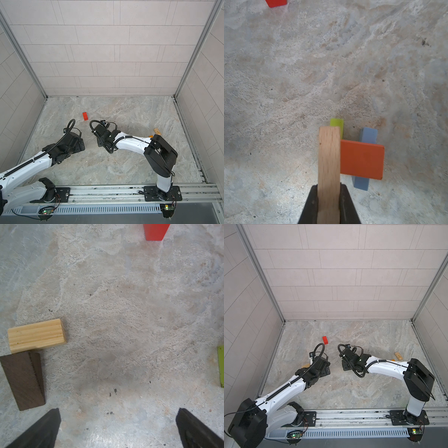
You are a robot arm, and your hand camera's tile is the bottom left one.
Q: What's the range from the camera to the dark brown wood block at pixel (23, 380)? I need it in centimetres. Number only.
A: 14.2
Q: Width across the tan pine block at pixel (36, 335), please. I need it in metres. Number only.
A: 0.030
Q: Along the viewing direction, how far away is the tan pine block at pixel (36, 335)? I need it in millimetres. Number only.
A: 151
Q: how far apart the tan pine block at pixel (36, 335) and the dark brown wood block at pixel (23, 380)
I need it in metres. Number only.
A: 0.050
